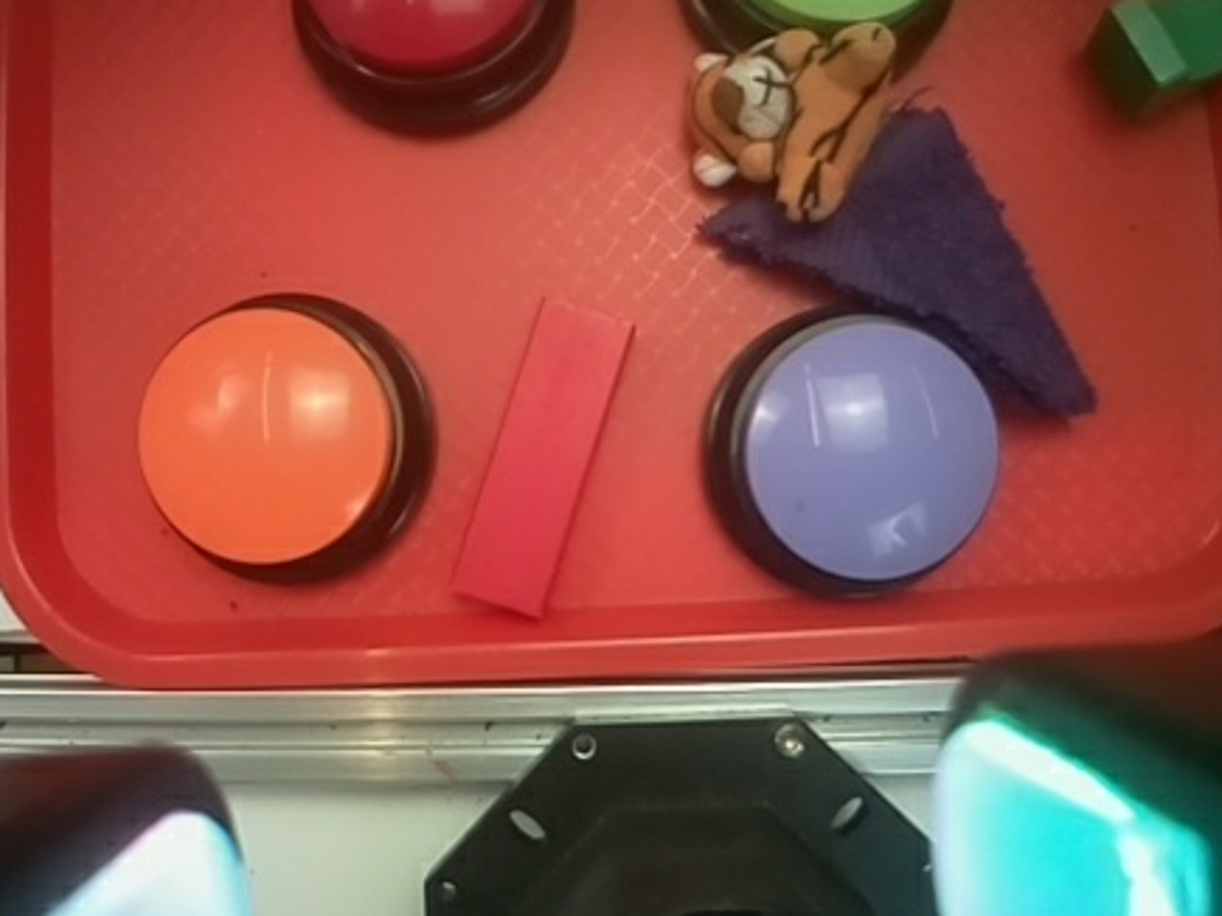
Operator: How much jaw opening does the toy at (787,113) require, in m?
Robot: 0.055 metres
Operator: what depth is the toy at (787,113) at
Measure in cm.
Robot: 26.2 centimetres
